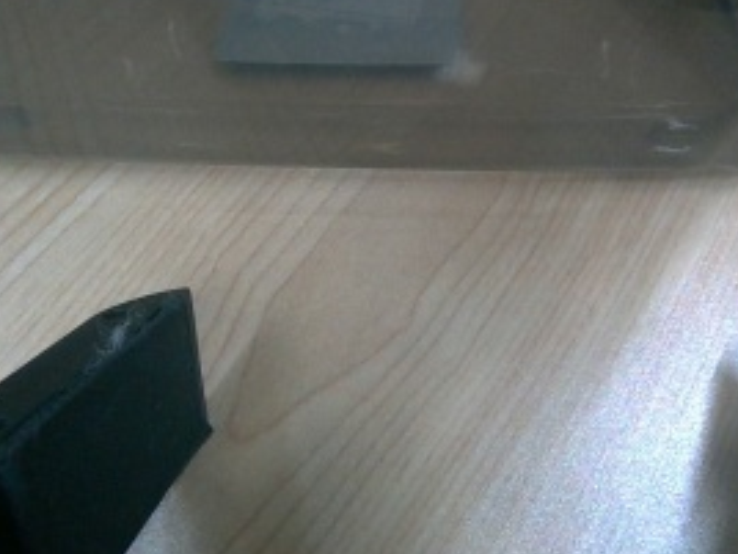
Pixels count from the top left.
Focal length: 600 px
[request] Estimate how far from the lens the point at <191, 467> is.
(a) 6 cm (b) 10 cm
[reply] b
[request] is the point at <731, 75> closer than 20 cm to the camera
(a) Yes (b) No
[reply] a
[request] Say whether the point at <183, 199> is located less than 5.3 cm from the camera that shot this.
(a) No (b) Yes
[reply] a
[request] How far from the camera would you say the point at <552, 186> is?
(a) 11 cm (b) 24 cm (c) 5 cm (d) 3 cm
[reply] a
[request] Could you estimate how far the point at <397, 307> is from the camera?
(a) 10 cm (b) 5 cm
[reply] a
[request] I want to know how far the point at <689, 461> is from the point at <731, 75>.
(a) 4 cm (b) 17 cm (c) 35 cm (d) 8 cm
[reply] d
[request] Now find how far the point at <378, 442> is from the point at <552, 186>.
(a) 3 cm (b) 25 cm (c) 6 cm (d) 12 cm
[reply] c
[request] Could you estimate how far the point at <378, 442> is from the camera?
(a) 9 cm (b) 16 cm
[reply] a
